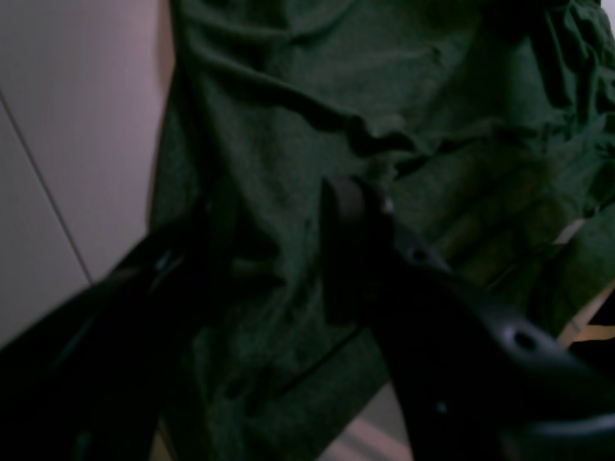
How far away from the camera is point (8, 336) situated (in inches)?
4.95

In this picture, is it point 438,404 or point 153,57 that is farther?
point 153,57

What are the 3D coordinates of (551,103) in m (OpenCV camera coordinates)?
(0.234, -0.122, 0.347)

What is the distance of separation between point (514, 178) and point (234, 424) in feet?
0.894

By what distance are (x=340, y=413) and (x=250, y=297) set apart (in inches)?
3.23

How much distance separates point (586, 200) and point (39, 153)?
0.413 m

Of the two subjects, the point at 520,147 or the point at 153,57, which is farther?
the point at 520,147

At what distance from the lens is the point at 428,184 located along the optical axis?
0.241 metres

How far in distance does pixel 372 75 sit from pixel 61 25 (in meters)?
0.183

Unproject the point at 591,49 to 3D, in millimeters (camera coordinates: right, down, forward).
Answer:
(316, -201, 401)

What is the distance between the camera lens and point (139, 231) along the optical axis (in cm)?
15.6

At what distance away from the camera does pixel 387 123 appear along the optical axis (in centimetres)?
22.9

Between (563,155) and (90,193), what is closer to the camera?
(90,193)

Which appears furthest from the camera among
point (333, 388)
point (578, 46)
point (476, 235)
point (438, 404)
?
point (578, 46)

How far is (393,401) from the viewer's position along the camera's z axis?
20.7cm

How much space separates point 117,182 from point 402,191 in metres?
0.163

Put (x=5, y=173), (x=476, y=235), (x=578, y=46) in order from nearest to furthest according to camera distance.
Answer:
(x=5, y=173), (x=476, y=235), (x=578, y=46)

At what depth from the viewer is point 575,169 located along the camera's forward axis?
1.087 feet

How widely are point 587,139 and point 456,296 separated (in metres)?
0.396

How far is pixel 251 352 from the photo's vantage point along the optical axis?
16.3 cm

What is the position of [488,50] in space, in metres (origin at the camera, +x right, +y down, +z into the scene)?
(0.160, -0.160, 0.318)

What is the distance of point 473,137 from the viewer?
0.276 meters

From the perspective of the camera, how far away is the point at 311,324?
0.582 ft
